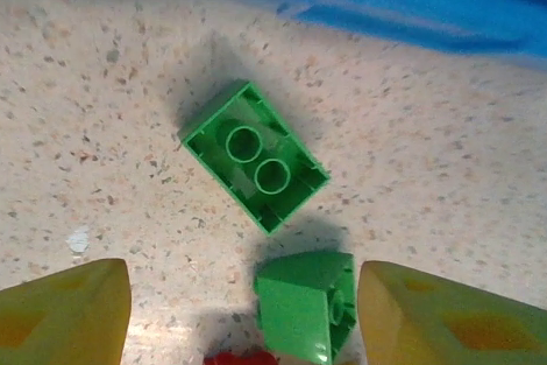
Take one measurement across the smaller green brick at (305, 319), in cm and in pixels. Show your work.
Real size ≈ 4.0 cm
Opposite edges: (305, 252), (305, 360)
Apparent size = 360 - 252 = 108 px
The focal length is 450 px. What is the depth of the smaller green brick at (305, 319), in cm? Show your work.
Distance = focal length * real size / apparent size = 450 * 4.0 / 108 = 16.7 cm
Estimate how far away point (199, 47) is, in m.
0.173
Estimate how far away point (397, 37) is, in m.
0.163
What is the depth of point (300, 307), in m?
0.168
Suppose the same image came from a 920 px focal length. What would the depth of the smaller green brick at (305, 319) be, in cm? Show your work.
Distance = focal length * real size / apparent size = 920 * 4.0 / 108 = 34.1 cm
